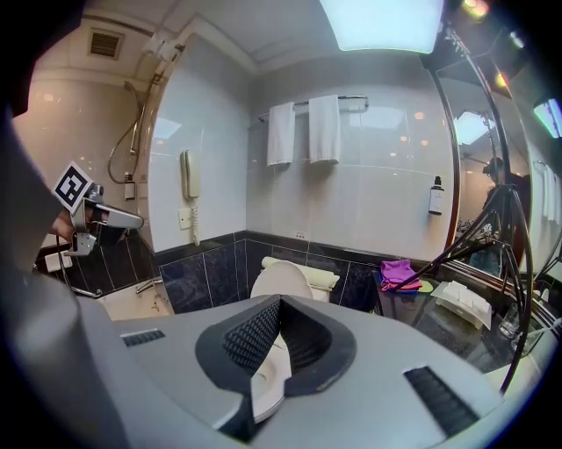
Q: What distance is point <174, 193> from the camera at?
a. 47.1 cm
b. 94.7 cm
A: a.
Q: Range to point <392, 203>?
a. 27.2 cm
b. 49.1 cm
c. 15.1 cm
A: b.
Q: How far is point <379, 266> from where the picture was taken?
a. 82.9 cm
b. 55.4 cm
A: b.
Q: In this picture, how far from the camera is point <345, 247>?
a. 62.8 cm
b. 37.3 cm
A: a.
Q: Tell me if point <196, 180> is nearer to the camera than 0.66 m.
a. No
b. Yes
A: b.
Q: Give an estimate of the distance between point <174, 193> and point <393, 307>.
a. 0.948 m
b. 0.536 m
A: a.
